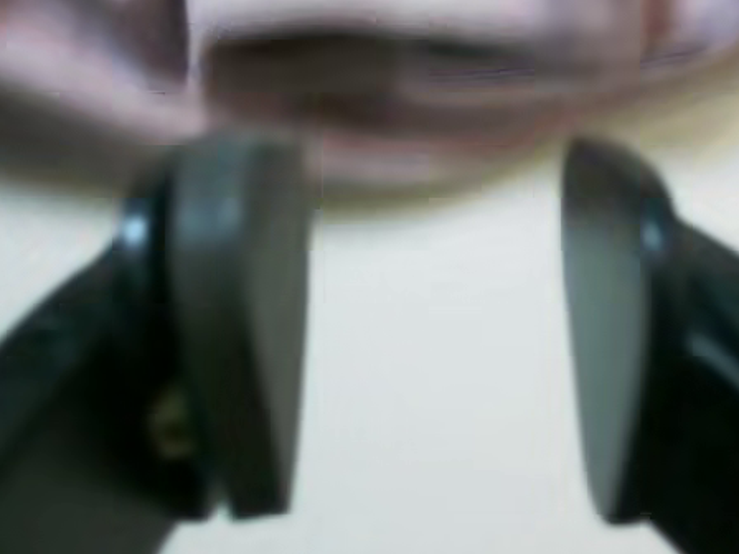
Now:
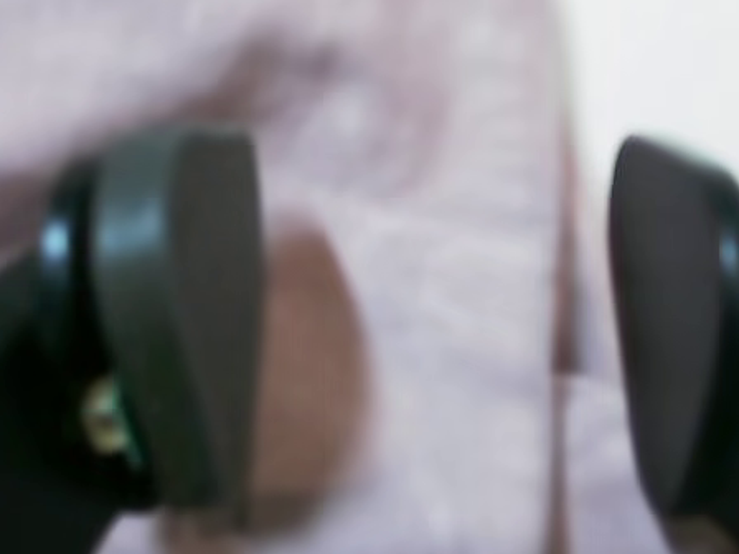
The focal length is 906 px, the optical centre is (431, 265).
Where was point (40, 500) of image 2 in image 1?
on the gripper
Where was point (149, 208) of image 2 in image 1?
moved
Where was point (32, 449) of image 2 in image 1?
on the gripper
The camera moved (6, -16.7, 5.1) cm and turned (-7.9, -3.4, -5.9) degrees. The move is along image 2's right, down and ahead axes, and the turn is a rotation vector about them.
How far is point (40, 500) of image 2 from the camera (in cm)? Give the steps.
Same point in image 1: it moves with the camera, so can't triangulate
Depth ≈ 8.3 cm
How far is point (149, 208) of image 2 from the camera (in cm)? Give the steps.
Same point in image 1: it moved, so can't triangulate
Depth ≈ 8.4 cm
